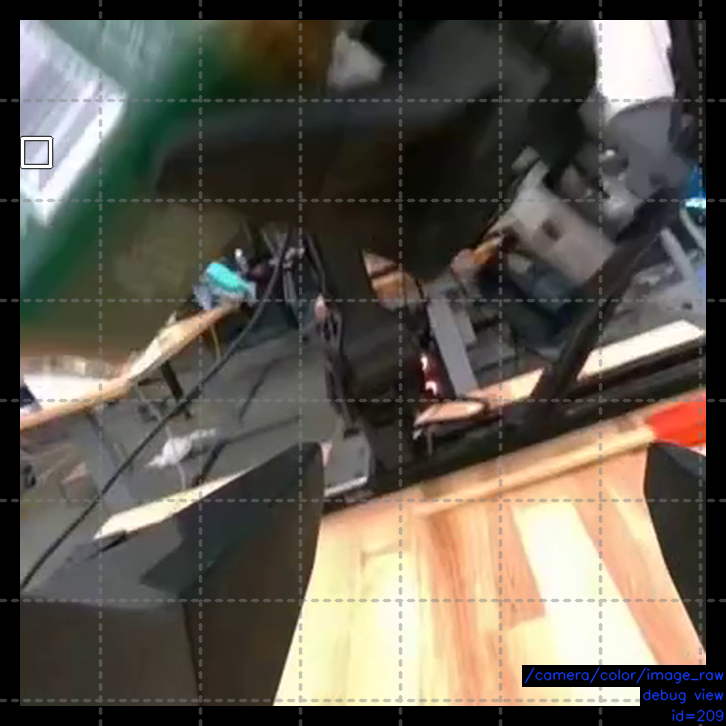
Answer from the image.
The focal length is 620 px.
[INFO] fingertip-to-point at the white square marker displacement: Left: 77 mm, up: 54 mm, forward: 10 mm.
